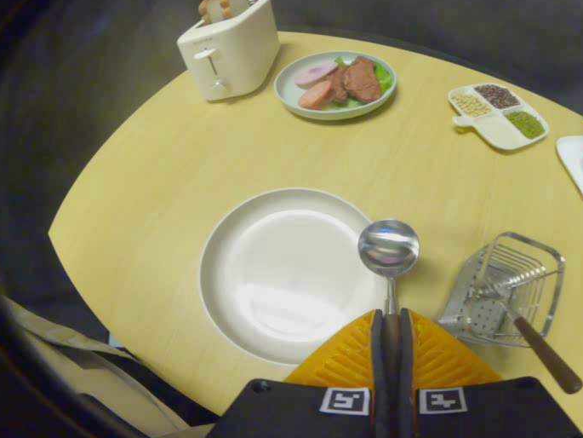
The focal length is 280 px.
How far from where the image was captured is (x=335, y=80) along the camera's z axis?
0.418m

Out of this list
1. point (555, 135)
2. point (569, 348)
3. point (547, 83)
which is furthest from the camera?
point (547, 83)

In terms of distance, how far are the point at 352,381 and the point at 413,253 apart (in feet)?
0.400

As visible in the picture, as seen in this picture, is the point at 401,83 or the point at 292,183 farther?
the point at 401,83

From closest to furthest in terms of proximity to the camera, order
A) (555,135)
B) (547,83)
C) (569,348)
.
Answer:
1. (569,348)
2. (555,135)
3. (547,83)

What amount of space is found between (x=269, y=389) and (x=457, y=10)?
2.374ft

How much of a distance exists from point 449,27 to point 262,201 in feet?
1.955

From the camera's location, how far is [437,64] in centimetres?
45.5

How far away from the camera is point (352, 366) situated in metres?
0.089

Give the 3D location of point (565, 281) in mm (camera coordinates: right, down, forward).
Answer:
(329, 104, 215)

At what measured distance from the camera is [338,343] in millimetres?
110

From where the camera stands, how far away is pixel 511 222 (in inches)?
10.71

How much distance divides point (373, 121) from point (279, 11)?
2.072ft

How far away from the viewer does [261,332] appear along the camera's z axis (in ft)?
0.932

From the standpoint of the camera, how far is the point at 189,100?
1.766 ft

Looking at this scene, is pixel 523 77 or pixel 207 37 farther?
pixel 523 77

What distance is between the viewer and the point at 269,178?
1.263 feet

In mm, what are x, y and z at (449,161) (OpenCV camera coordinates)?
(216, -93, 335)

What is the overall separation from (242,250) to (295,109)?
0.829ft

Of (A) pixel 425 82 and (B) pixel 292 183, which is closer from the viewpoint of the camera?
(B) pixel 292 183

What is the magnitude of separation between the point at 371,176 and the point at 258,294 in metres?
0.221

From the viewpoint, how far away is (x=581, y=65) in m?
0.246

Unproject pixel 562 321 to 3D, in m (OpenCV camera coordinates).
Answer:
(0.307, 0.160, 0.197)
